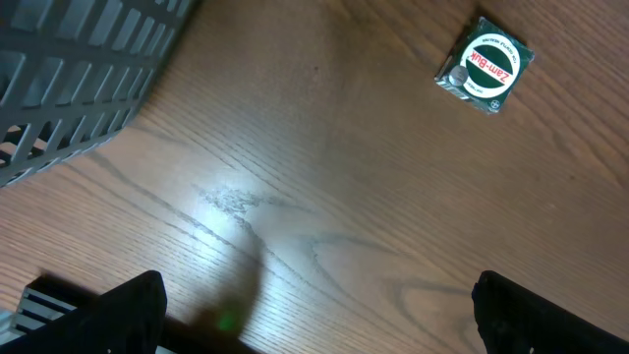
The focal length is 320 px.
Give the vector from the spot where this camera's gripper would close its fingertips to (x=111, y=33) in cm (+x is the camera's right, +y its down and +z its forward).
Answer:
(-11.4, -11.4, 8.2)

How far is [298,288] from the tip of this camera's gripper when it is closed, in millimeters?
280

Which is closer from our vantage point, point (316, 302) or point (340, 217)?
point (340, 217)

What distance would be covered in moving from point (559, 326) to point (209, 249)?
0.330m

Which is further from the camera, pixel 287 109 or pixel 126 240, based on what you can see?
pixel 126 240

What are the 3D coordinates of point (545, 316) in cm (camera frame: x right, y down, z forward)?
(4.9, 2.9, 6.7)

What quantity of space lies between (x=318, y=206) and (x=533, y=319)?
0.897 feet

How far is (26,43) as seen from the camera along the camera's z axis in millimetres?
127

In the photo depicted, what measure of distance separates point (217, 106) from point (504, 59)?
27.1cm

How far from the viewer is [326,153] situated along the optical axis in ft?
1.067

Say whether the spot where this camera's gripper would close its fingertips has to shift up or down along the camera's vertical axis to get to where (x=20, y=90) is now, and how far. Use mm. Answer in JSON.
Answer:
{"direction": "up", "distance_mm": 72}

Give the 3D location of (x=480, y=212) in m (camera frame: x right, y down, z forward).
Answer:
(0.177, 0.038, 0.345)

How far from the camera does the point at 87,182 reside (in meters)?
0.324

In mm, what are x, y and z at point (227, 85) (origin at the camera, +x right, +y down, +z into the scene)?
(-86, -90, 307)

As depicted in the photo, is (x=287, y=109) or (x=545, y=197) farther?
(x=545, y=197)

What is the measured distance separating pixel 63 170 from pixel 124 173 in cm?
6.1

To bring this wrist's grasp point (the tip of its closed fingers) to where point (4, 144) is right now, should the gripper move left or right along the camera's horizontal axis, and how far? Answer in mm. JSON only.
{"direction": "left", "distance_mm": 148}

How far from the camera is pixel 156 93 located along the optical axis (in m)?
0.307

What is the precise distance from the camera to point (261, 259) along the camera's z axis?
0.350m

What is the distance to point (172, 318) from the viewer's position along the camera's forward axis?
1.190ft

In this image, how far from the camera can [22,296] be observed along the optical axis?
1.089 feet

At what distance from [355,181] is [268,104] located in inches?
4.60

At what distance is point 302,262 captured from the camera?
1.154 ft

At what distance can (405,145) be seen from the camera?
0.326 m

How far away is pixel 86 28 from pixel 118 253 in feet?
0.867
